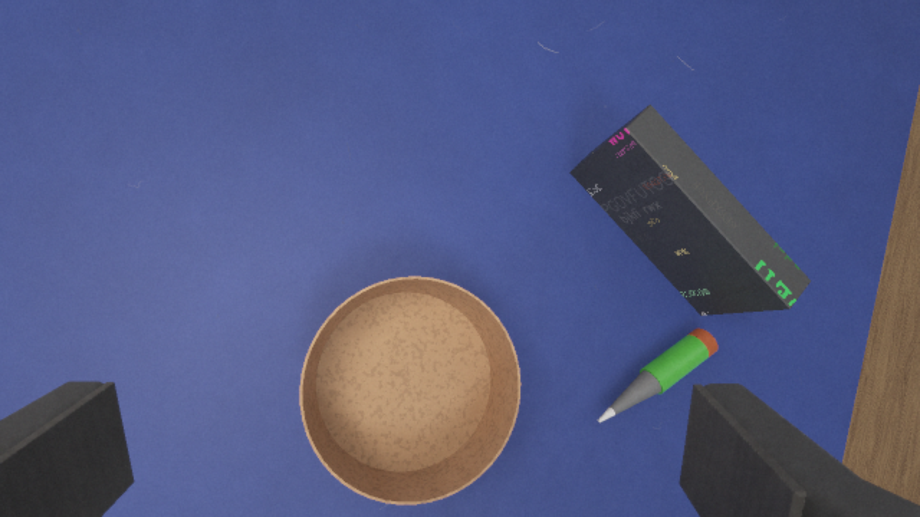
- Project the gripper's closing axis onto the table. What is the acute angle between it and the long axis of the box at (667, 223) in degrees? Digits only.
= 46
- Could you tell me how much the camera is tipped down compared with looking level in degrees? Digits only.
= 74
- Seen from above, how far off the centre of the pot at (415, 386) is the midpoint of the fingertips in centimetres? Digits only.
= 2
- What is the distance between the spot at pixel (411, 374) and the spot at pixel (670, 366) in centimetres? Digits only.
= 15
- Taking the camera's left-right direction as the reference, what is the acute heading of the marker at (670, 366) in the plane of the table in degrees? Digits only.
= 31
